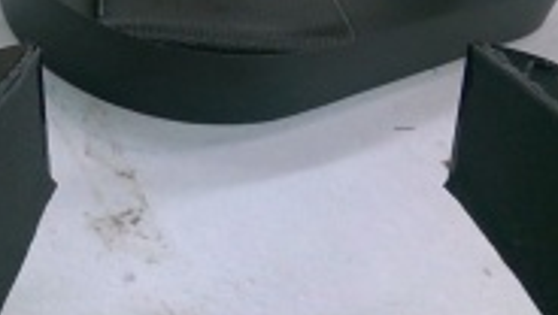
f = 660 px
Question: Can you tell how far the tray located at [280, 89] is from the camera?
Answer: about 22.5 centimetres

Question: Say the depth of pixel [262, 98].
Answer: about 22.4 centimetres

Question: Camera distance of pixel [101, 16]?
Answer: about 23.4 centimetres

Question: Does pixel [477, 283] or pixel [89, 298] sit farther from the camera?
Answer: pixel [477, 283]

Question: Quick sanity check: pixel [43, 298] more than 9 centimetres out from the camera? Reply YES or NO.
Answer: YES

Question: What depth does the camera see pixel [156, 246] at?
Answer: about 18.5 centimetres

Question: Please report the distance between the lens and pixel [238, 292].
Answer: about 18.2 centimetres

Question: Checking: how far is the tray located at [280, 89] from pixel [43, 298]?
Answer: about 10.3 centimetres

